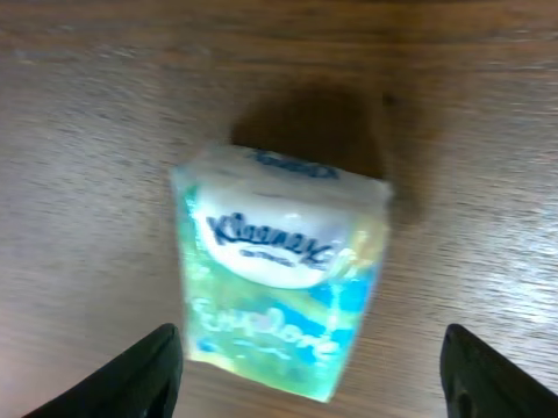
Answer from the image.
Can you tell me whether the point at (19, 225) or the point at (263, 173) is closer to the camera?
the point at (263, 173)
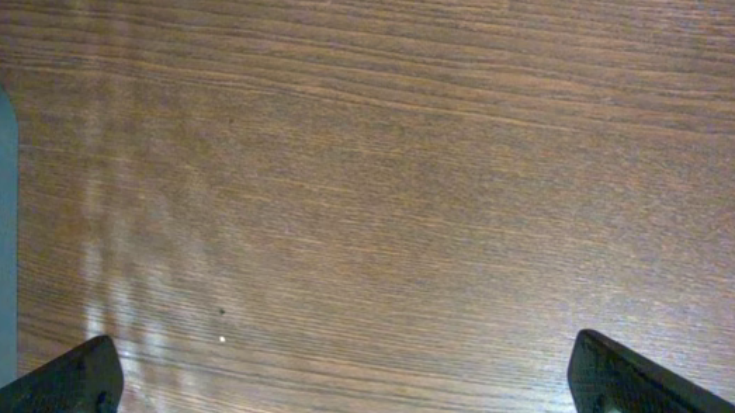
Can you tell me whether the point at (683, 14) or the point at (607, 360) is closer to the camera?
the point at (607, 360)
